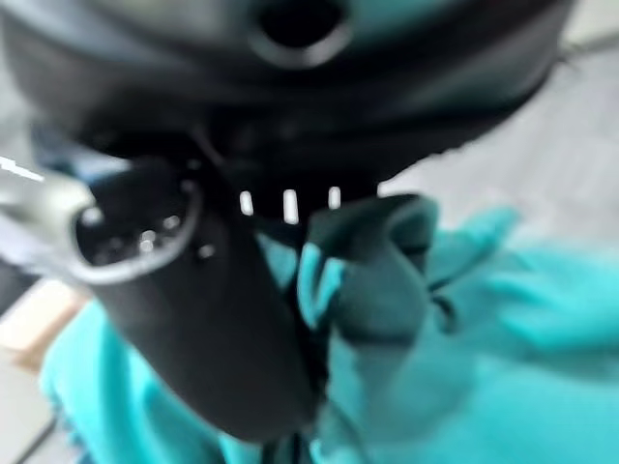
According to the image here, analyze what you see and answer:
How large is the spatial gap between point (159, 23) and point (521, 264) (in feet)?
0.364

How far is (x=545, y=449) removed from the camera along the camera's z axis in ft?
0.209

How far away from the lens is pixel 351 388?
0.233 feet

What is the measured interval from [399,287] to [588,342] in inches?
1.94

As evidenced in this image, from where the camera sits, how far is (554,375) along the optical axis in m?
0.069

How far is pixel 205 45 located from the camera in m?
0.045

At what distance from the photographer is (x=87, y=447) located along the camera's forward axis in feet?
0.291

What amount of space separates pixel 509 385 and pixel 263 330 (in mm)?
60

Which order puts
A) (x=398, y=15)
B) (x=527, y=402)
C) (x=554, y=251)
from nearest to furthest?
(x=398, y=15) → (x=527, y=402) → (x=554, y=251)

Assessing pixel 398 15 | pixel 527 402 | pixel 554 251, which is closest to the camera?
pixel 398 15

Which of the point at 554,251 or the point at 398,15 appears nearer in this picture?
the point at 398,15

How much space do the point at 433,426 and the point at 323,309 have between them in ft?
0.123

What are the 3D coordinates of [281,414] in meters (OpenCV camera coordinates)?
(-0.007, 0.042, 0.072)

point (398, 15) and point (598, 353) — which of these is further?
point (598, 353)

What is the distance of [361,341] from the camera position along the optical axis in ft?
0.241

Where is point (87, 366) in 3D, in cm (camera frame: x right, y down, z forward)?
(-7.2, 4.0, 9.4)

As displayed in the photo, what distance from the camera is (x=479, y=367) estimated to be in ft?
0.241

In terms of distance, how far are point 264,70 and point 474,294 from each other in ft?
0.260

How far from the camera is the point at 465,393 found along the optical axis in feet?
0.234

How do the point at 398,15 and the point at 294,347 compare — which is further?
the point at 294,347

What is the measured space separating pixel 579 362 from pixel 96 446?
0.134 m

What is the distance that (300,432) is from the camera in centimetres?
7.8

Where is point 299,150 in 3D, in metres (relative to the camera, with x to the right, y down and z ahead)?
(-0.002, -0.020, 0.062)
